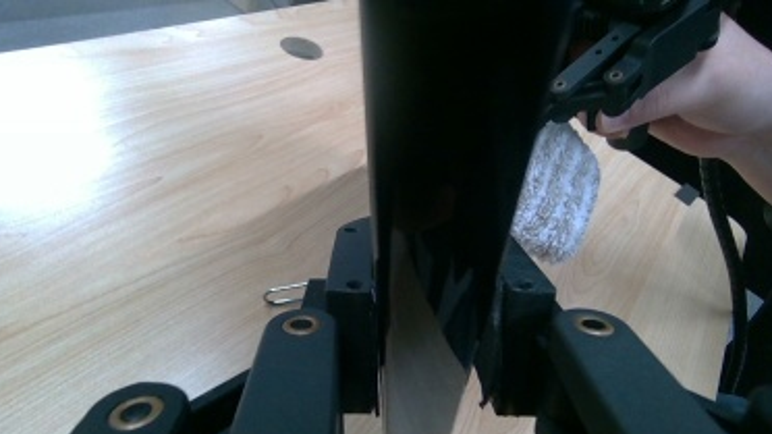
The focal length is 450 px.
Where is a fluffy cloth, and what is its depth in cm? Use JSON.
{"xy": [561, 183], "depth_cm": 22.5}
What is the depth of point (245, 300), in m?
0.285
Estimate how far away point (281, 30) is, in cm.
52.6
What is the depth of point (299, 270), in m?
0.312
